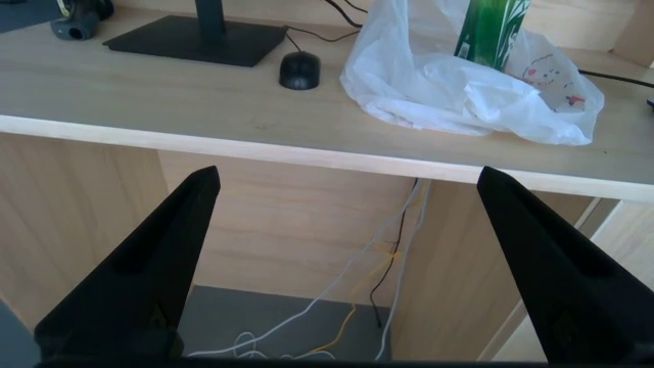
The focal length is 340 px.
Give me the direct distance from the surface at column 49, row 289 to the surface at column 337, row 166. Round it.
roughly 63 cm
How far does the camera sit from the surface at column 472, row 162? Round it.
roughly 30 cm
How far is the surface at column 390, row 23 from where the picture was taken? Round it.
roughly 37 cm
